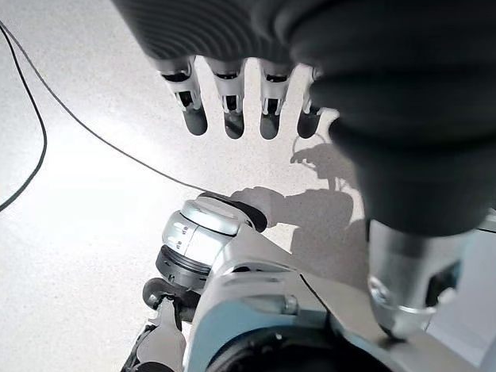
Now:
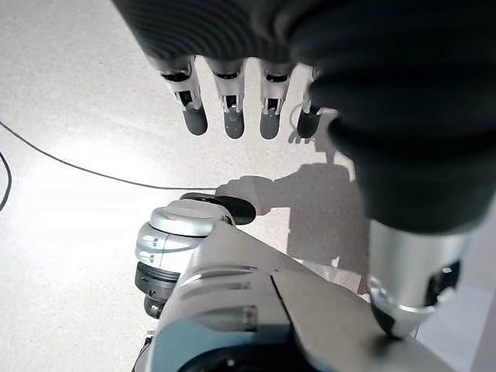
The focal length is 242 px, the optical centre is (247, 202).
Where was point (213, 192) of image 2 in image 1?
[228, 196]
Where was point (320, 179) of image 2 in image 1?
[333, 205]
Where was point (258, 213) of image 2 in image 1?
[268, 225]
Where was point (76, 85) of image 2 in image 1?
[126, 73]
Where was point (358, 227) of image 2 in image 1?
[360, 259]
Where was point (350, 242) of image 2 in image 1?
[351, 271]
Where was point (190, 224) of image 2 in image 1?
[218, 220]
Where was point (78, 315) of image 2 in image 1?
[76, 289]
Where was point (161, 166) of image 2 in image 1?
[187, 163]
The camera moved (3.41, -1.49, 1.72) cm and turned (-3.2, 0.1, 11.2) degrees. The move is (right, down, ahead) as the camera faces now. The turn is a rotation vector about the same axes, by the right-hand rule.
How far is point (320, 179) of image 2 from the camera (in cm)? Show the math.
Match in image 1: (333, 205)
Lens distortion: small
With the camera's turn undone = (333, 205) rotated by (3.2, -0.1, -11.2) degrees = (330, 175)
Shift in x = 330 - 320 = 10 px
Pixels from centre = 330 - 247 = 83 px
Depth = (focal length × move right - pixels from centre × move ahead) / shift = (242 × 3.41 - 83 × 1.72) / 10 = (825.22 - 142.76) / 10 = 682.46 / 10 = 68.2 cm
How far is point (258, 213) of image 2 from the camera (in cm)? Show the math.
Match in image 1: (268, 225)
Lens distortion: small
With the camera's turn undone = (268, 225) rotated by (3.2, -0.1, -11.2) degrees = (270, 207)
Shift in x = 270 - 258 = 12 px
Pixels from centre = 270 - 247 = 23 px
Depth = (focal length × move right - pixels from centre × move ahead) / shift = (242 × 3.41 - 23 × 1.72) / 12 = (825.22 - 39.56) / 12 = 785.66 / 12 = 65.5 cm
